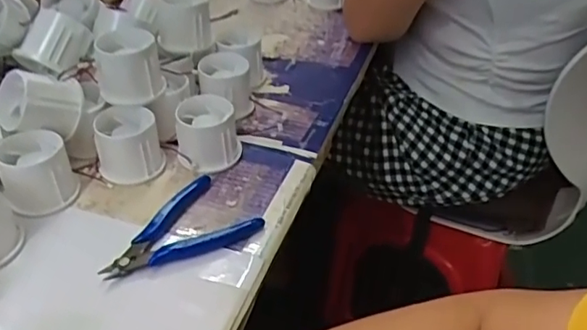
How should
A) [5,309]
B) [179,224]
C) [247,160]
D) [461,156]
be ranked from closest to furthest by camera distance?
[5,309] → [179,224] → [247,160] → [461,156]

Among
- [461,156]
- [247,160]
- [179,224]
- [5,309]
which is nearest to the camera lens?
[5,309]

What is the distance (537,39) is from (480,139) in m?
0.146

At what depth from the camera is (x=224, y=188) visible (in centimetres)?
48.7

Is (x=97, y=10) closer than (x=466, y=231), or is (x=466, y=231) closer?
(x=97, y=10)

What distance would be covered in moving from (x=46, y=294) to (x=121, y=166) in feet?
0.415

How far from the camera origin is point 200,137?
48.7 cm

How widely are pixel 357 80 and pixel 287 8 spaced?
179 millimetres

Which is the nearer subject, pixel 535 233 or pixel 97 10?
pixel 97 10

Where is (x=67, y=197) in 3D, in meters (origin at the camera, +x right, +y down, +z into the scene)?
(-0.188, 0.027, 0.461)

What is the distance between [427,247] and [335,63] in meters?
0.378

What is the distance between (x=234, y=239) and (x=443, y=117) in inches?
16.91

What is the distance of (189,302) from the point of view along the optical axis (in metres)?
0.393

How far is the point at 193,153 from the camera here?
0.495 m

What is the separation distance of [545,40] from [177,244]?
50.9cm

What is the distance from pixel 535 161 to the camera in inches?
29.75

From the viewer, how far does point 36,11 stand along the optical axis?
1.687ft

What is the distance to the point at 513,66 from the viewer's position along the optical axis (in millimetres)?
689

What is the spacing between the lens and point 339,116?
0.593m

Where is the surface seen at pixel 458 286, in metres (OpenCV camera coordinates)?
(0.290, 0.214, 0.977)

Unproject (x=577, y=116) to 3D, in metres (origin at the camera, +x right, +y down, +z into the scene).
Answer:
(0.357, -0.061, 0.698)

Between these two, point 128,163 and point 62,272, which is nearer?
point 62,272

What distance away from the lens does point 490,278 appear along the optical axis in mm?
957
